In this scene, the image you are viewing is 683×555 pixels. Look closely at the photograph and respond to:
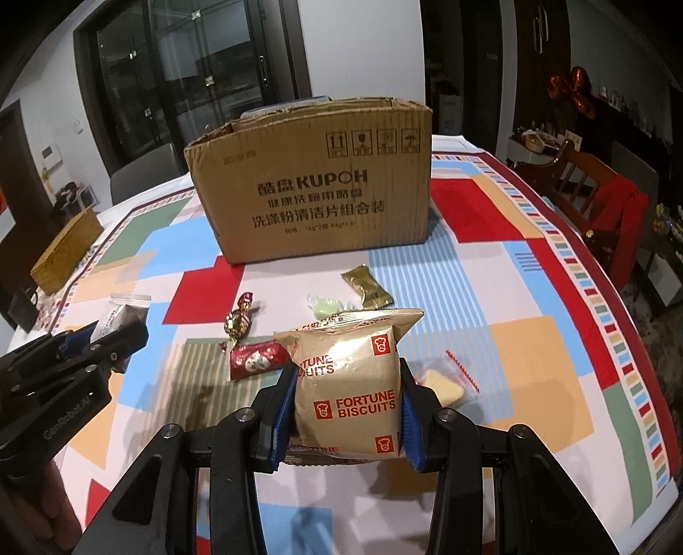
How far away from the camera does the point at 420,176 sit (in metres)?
0.220

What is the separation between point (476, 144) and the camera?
100.73 inches

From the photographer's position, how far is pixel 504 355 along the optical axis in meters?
0.188

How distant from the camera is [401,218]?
0.839 ft

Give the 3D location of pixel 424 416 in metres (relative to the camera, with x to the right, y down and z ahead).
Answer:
(0.025, 0.038, 0.074)

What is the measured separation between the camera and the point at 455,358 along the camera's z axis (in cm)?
18.8

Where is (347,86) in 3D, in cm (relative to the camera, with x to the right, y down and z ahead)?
(1.1, -104.5, 102.9)

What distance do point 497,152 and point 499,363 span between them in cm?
285.0

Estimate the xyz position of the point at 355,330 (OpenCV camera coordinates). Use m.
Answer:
(0.004, 0.013, 0.095)

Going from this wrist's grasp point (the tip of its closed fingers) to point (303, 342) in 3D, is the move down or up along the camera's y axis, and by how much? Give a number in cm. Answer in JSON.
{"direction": "up", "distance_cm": 1.8}

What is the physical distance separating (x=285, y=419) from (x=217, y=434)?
24 millimetres

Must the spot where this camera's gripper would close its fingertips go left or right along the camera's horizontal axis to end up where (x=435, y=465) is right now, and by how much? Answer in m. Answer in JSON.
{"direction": "right", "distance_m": 0.024}

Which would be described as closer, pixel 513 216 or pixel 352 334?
pixel 352 334

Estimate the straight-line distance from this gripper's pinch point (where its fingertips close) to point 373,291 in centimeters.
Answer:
11.8

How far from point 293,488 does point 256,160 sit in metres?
0.261

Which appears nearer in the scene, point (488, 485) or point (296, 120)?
point (488, 485)

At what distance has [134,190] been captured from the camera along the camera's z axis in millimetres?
698

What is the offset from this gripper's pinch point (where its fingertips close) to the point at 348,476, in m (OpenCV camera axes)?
(0.001, 0.085, 0.016)

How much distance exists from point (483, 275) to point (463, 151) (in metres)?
0.432

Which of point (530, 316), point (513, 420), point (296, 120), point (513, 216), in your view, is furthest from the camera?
point (513, 216)

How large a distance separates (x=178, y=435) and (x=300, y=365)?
0.167 feet

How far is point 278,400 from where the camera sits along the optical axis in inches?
3.23

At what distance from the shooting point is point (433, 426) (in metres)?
0.071

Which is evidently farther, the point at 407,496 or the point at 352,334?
the point at 407,496

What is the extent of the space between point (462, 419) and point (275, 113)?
14.76 inches

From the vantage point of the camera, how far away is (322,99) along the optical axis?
0.757 metres

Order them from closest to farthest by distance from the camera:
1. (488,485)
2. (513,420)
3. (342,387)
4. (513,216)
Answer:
(342,387) → (488,485) → (513,420) → (513,216)
